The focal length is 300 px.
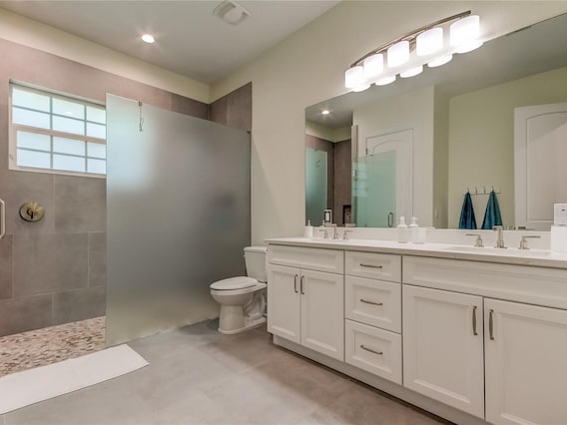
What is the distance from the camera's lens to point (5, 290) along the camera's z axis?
240cm

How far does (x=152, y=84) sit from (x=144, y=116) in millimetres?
1101

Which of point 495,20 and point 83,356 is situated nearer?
point 495,20

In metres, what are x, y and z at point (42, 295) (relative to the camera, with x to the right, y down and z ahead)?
(-2.15, 0.74, 2.59)

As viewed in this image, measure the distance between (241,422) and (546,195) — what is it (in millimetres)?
1904

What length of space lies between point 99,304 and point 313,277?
231 cm

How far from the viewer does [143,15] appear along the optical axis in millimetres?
2464

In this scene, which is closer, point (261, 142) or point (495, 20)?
point (495, 20)

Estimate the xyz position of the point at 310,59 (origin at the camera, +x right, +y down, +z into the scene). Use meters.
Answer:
(0.24, -1.34, 2.66)

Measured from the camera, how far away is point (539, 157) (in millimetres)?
1628

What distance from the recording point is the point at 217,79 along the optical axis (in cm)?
361

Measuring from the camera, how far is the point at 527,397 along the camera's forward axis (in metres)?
1.22

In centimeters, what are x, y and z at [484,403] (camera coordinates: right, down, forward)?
(85, 81, 131)

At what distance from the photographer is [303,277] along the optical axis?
80.6 inches

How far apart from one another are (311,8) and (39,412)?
10.6 ft

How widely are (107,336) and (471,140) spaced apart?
112 inches

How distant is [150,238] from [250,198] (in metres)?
1.17

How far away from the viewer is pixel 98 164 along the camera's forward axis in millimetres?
3006

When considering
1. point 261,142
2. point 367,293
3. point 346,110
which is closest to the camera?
point 367,293

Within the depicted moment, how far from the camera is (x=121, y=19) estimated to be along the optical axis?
250 cm

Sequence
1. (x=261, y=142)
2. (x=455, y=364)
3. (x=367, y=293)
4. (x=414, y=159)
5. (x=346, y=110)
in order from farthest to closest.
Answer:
(x=261, y=142) > (x=346, y=110) > (x=414, y=159) > (x=367, y=293) > (x=455, y=364)

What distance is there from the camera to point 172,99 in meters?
3.41

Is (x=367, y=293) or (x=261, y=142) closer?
(x=367, y=293)
